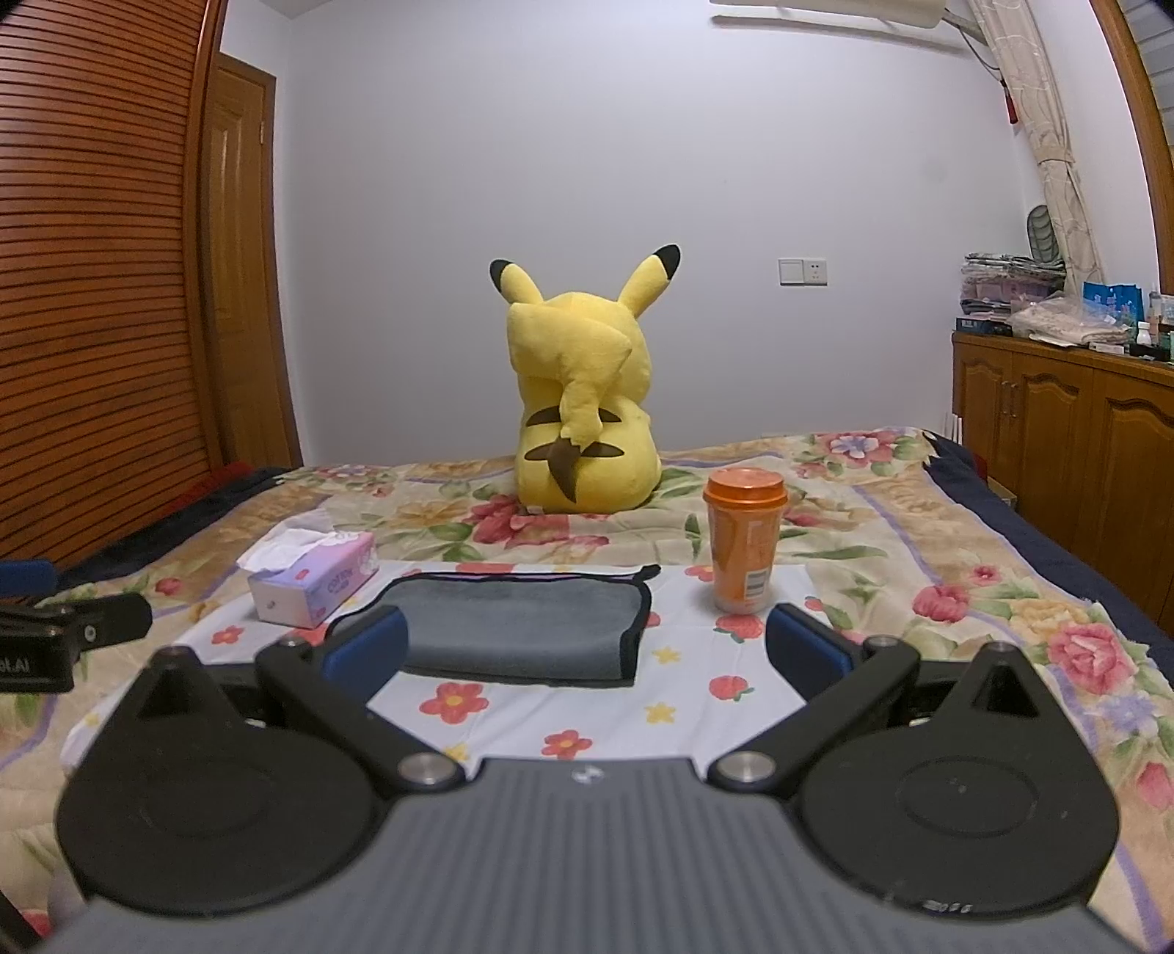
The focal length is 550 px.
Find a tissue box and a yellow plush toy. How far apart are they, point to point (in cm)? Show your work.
Tissue box: pixel (299, 594), depth ~ 51.3 cm
Yellow plush toy: pixel (580, 362), depth ~ 79.1 cm
Offset across the image ~ 41.9 cm
Depth offset = 79.1 - 51.3 = 27.8 cm
Straight-line distance = sqrt(offset across the image**2 + depth offset**2) = sqrt(41.9**2 + 27.8**2) = 50.3 cm
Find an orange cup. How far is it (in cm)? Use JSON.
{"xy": [748, 498], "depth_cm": 47.9}
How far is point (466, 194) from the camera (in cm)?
169.1
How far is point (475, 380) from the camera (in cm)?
189.6
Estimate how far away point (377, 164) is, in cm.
167.6
